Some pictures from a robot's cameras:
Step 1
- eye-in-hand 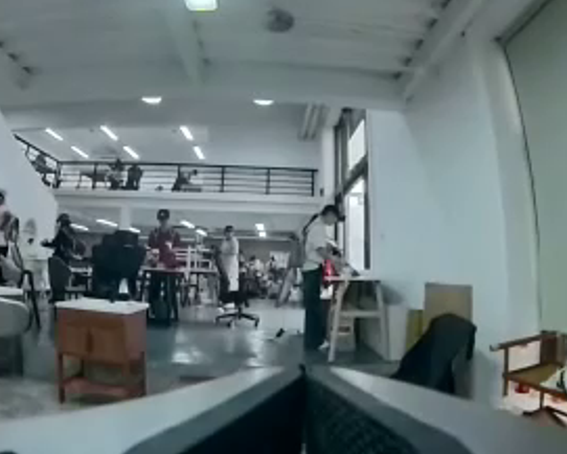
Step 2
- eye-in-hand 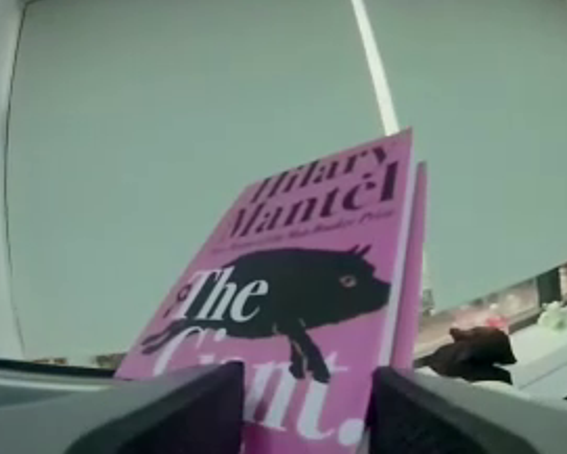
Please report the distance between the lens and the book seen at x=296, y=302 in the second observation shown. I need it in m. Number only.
0.12
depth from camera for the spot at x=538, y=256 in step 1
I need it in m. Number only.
1.43
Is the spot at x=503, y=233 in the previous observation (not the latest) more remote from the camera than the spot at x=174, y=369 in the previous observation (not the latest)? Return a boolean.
False
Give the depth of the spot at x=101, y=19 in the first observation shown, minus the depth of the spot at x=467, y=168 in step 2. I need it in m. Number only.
0.76
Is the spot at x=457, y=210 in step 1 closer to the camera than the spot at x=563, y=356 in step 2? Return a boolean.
False
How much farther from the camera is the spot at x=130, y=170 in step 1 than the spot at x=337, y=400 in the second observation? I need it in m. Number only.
4.95
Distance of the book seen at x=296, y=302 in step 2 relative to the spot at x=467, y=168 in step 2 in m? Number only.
1.41
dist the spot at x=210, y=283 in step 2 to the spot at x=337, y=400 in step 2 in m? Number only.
0.09
